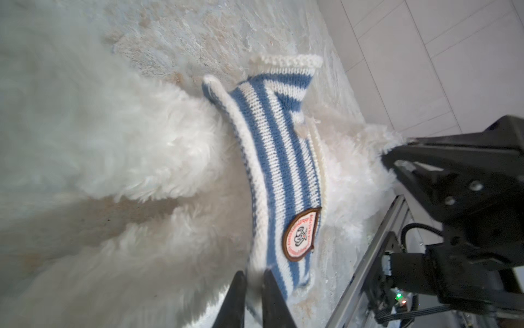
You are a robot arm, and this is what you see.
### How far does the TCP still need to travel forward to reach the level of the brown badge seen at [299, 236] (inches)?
1.1 in.

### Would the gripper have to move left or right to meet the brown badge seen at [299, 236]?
Right.

